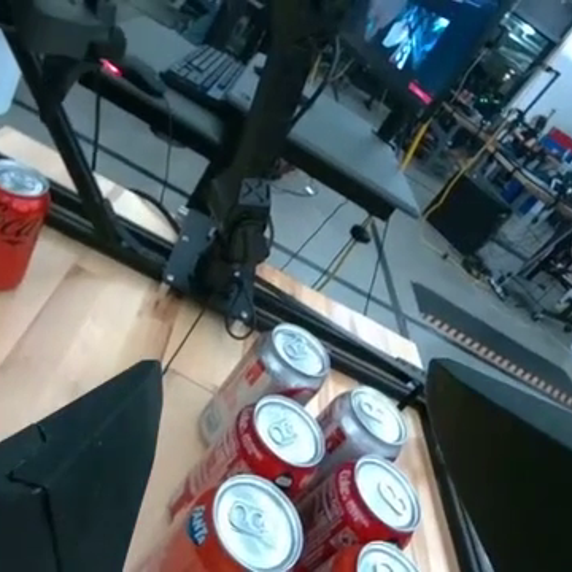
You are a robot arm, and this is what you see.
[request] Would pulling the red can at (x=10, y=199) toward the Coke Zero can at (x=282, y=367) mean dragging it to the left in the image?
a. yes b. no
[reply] b
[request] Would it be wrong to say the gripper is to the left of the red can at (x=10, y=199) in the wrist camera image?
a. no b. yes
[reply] b
